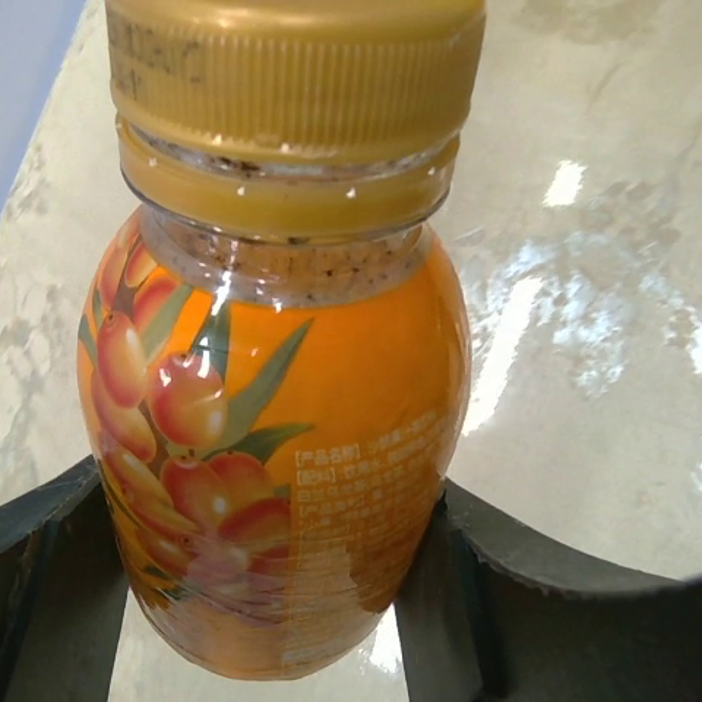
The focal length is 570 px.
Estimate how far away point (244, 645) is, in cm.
9.9
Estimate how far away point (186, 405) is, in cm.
6.6
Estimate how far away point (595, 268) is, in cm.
31.9
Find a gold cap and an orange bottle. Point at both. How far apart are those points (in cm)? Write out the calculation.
Gold cap: at (258, 81), depth ≈ 5.0 cm
Orange bottle: at (274, 354), depth ≈ 6.4 cm
Difference across the image ≈ 2.4 cm
Depth difference = 6.4 - 5.0 = 1.4 cm
Straight-line distance = √(difference across the image² + depth difference²) = √(2.4² + 1.4²) = 2.8 cm
